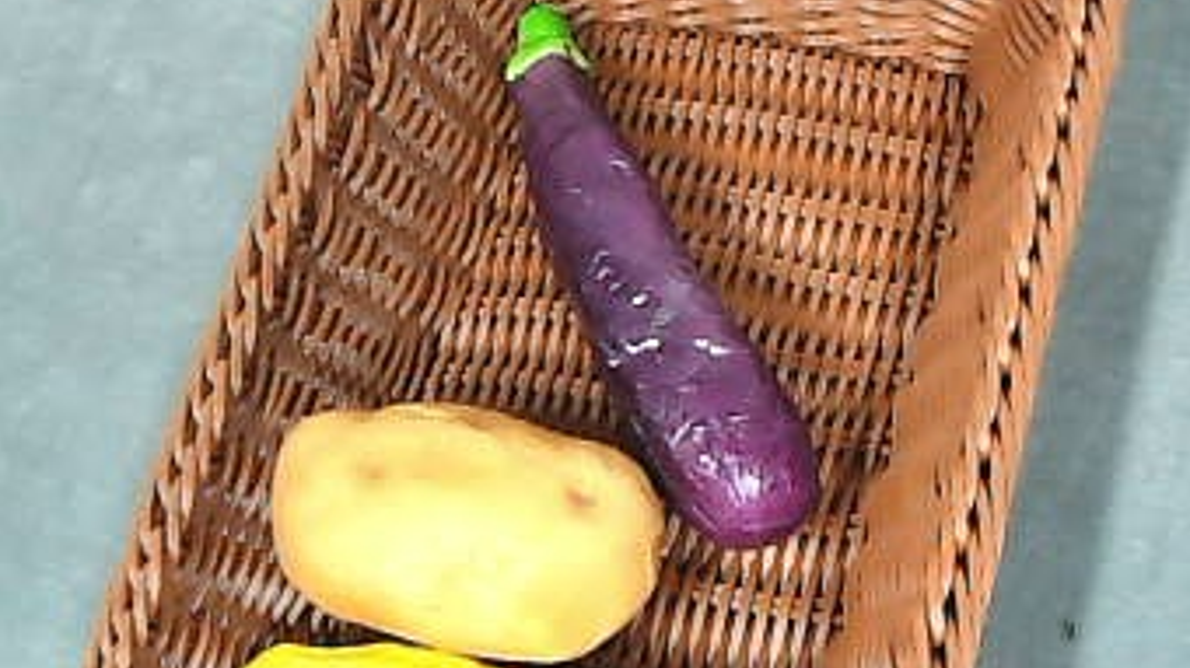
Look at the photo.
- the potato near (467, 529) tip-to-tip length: 9 cm
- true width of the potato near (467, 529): 5 cm
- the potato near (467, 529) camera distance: 35 cm
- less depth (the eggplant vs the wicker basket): the eggplant
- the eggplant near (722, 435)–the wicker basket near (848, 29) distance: 14 cm
